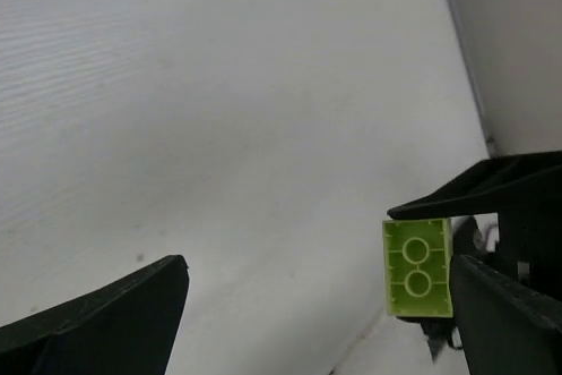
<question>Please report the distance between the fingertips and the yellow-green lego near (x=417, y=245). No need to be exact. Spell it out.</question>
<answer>Three inches.</answer>
